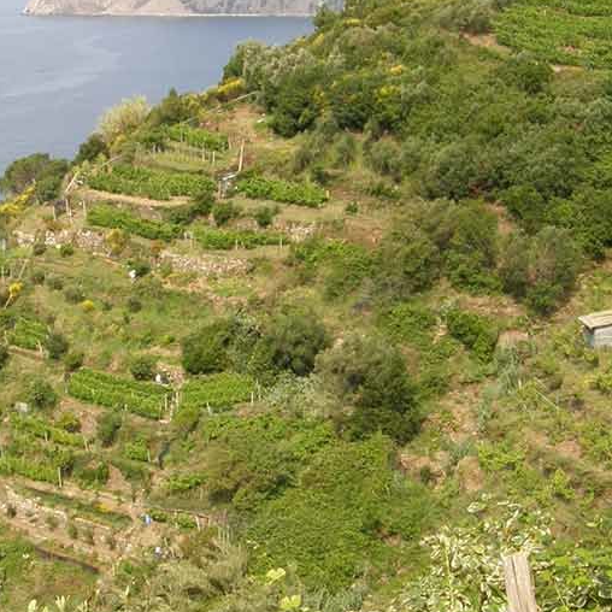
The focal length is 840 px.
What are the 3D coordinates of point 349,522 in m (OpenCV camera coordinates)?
(0.92, 4.46, 17.28)

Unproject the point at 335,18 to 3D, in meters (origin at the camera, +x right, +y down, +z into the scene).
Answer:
(1.65, -15.54, 45.97)

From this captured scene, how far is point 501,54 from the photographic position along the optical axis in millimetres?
32204

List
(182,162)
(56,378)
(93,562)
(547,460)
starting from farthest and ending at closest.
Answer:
(182,162)
(56,378)
(93,562)
(547,460)

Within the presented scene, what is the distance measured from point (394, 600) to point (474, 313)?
16.9m

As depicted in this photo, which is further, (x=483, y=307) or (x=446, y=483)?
(x=483, y=307)

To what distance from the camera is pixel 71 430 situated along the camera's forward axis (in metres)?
23.0

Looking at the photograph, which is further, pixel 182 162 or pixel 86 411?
pixel 182 162

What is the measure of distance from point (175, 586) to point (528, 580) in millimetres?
12834

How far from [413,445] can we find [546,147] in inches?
448

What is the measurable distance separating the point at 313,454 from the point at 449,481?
337 centimetres

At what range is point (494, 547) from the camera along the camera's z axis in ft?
19.8

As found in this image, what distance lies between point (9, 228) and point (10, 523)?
1468 cm

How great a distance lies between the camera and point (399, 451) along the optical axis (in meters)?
19.7

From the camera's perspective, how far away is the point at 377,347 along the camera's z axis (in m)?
20.9

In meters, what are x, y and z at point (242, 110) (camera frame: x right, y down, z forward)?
(-2.58, -8.12, 35.50)

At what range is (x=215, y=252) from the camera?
90.4 ft

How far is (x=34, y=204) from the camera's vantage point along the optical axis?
1416 inches

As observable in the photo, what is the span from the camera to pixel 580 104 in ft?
88.1

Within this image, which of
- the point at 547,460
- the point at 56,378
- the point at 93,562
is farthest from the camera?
the point at 56,378

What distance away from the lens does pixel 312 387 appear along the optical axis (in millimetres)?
21558

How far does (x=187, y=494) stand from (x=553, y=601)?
15649mm

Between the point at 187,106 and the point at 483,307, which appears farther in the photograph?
the point at 187,106
